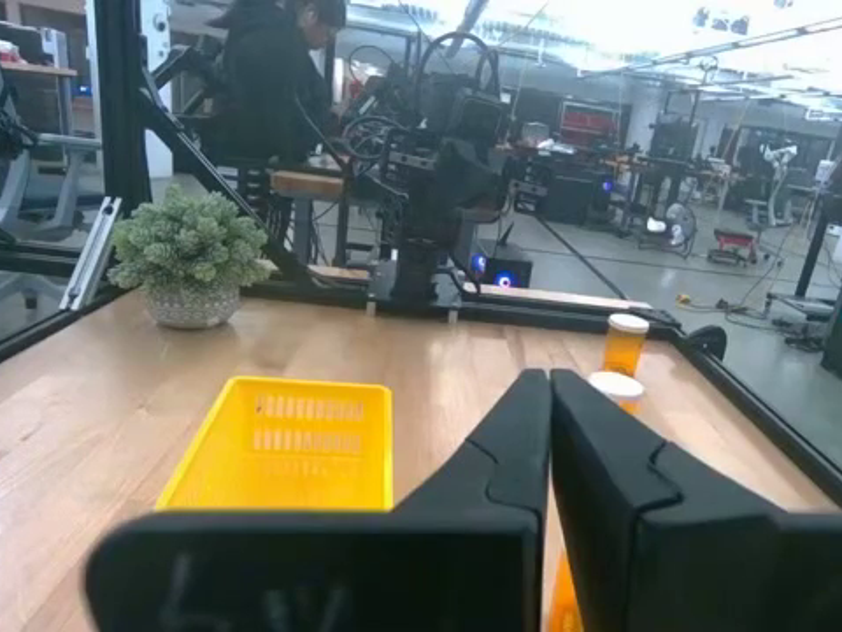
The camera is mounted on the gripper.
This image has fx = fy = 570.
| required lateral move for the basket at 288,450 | left |
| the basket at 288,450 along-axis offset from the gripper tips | 252mm |
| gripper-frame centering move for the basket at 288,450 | left: 156mm, down: 180mm |
